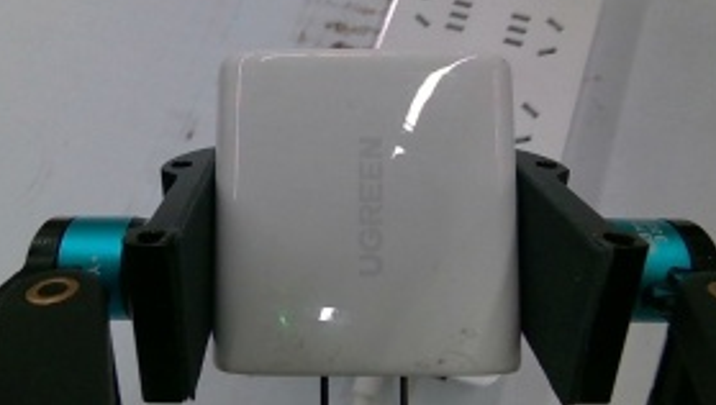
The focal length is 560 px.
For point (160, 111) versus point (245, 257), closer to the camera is point (245, 257).
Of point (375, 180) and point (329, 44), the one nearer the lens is point (375, 180).
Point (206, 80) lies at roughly 27 centimetres from the camera.
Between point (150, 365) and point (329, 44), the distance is 23 centimetres.
